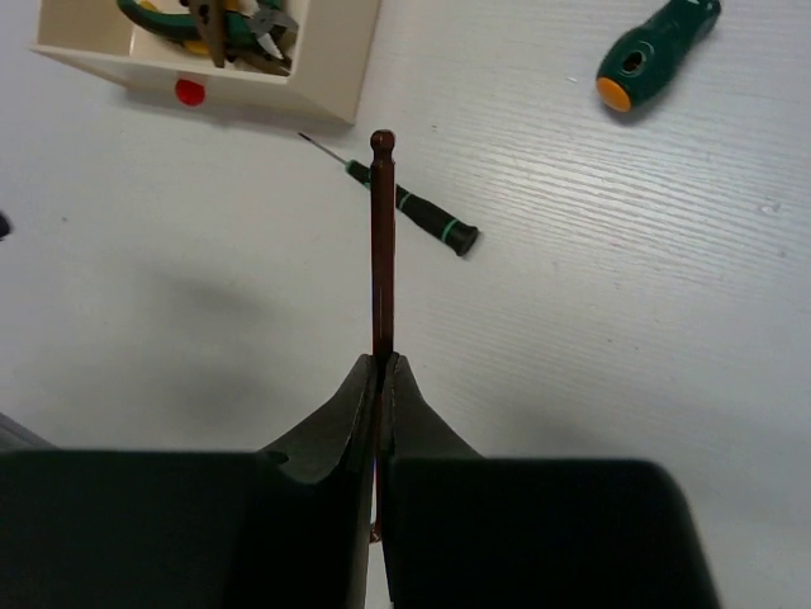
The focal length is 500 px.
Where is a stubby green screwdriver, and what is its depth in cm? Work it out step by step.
Position in the image: (657, 50)
Opposite edges: (637, 27), (677, 67)
Size in pixels = √((677 - 637)² + (67 - 27)²) = 57 px
Real size ≈ 2.7 cm
Distance = focal length × real size / size in pixels = 500 × 2.7 / 57 = 23.7 cm
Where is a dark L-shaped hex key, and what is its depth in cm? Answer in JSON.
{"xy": [380, 240], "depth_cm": 12.9}
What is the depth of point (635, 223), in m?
0.266
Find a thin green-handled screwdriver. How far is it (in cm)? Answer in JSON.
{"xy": [423, 222], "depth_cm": 30.0}
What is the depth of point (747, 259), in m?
0.247
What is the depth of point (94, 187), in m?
0.428
